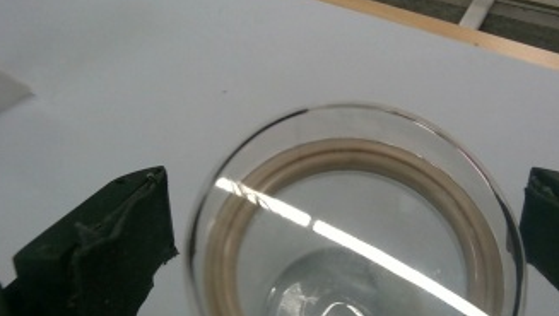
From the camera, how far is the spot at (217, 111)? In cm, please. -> 26.0 cm
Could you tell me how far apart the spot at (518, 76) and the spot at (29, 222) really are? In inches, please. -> 12.8 in
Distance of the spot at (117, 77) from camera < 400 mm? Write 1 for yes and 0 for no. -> 1
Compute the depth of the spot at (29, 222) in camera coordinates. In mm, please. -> 225 mm
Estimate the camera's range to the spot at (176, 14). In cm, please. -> 33.4 cm
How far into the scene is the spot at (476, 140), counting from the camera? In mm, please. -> 221 mm
